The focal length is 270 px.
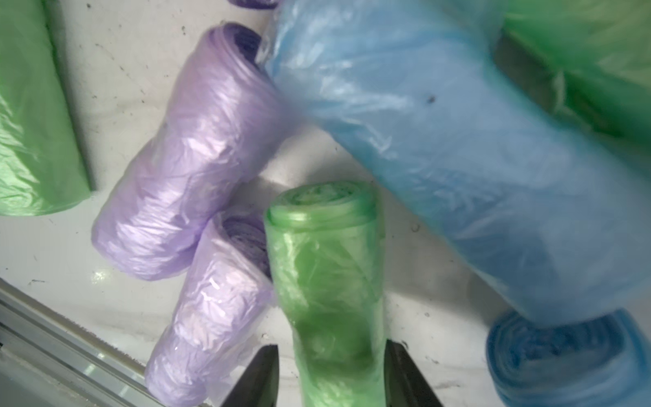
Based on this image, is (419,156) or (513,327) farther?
(513,327)

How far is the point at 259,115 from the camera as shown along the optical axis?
0.255 feet

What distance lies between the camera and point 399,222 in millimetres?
105

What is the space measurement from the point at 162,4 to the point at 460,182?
0.125 m

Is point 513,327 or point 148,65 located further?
point 148,65

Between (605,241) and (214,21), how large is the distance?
0.132 metres

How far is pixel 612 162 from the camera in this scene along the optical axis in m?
0.060

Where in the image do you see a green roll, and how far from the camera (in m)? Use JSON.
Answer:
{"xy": [326, 264], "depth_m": 0.082}

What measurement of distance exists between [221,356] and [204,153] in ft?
0.260

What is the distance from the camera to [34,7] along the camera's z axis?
11.8 centimetres

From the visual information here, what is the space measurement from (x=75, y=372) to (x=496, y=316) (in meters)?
0.303

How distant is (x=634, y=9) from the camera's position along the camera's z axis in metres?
0.050

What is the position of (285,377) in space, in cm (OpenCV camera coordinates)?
(-2.1, 8.7, 14.8)

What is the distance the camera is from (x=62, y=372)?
0.228 meters

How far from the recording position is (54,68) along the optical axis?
12.9 centimetres

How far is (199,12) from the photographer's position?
104 millimetres

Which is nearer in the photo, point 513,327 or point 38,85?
point 513,327

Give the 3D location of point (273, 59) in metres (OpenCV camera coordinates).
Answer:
(-0.012, -0.032, 0.066)
